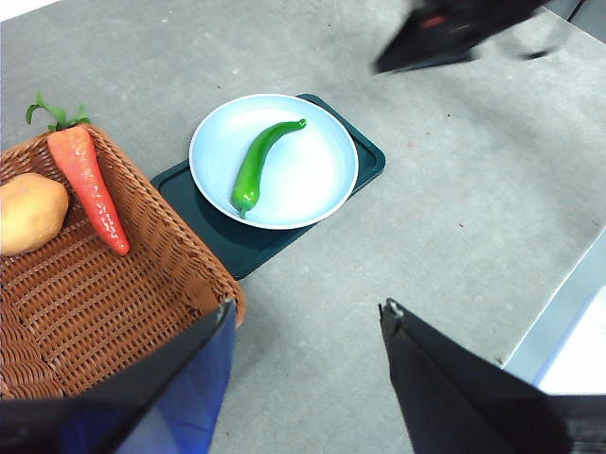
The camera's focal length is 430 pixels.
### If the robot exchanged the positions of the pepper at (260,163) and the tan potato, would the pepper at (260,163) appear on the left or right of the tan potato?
left

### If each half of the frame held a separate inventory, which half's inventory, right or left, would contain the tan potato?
left

